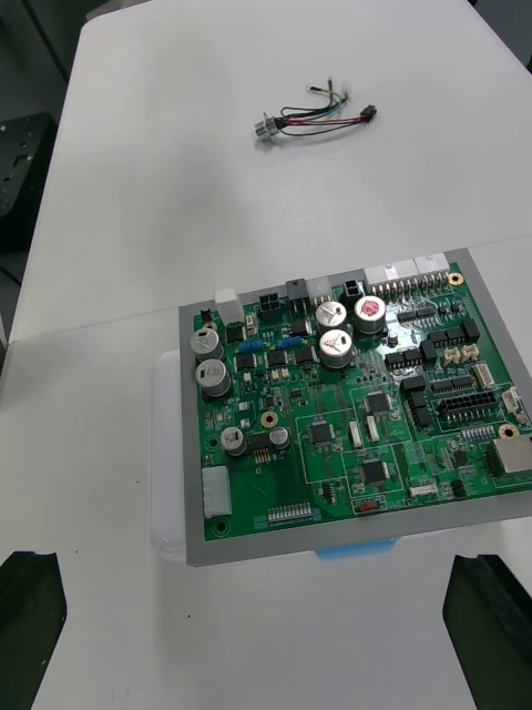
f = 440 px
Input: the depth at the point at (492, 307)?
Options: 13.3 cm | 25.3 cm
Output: 25.3 cm
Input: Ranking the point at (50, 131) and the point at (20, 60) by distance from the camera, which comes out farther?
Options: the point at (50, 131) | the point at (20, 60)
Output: the point at (20, 60)
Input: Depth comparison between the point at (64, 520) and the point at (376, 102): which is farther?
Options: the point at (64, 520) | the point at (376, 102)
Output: the point at (376, 102)
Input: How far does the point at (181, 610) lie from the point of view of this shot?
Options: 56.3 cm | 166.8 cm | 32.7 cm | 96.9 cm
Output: 32.7 cm
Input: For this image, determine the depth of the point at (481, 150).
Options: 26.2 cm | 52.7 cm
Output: 52.7 cm
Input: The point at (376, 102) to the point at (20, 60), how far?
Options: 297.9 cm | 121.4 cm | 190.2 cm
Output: 297.9 cm
